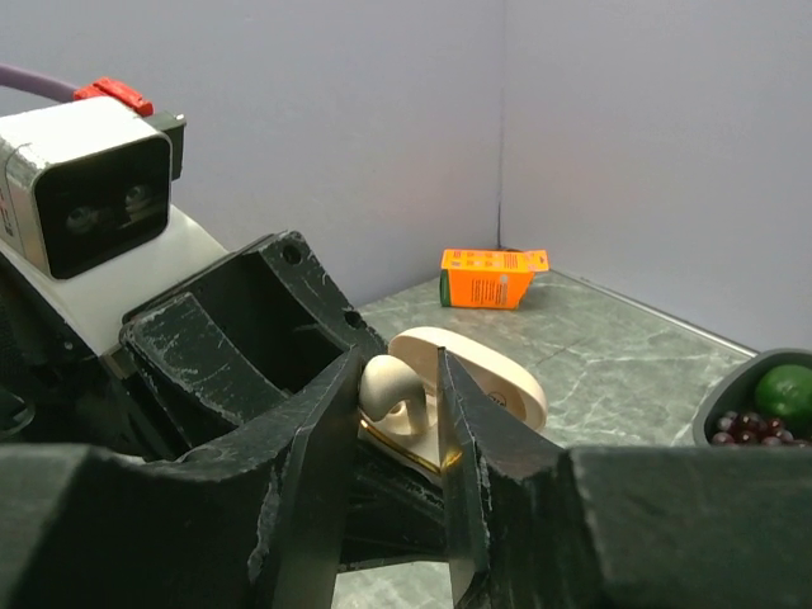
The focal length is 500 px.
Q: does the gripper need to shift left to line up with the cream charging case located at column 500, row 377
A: No
